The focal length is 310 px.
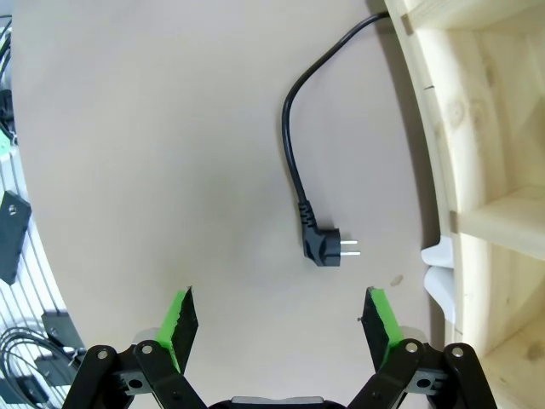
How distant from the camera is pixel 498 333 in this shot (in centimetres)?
27.5

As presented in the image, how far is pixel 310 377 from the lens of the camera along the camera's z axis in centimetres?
31.9

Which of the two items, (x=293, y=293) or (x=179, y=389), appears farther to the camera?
(x=293, y=293)

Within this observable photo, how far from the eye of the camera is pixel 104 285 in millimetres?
271

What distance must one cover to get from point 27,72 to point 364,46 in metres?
0.358

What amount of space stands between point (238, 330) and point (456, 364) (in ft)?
0.813

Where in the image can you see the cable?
(292, 161)

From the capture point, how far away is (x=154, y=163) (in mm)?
265

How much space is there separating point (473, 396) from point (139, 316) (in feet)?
0.966

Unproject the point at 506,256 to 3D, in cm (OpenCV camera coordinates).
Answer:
(24.5, 4.7, 25.7)

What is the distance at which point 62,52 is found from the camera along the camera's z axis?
23.4 centimetres

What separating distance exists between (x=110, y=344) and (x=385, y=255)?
1.019 ft

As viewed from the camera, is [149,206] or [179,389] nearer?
[179,389]

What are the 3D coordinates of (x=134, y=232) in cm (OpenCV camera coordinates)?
(-12.9, 1.9, 27.0)

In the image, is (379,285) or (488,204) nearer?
(488,204)

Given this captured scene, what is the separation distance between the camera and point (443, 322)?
33.8 cm

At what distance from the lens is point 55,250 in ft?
0.846

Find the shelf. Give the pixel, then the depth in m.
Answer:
[477, 128], 0.233 m

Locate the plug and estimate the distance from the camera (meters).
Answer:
(324,248), 0.269 meters

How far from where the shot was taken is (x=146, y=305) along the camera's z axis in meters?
0.280
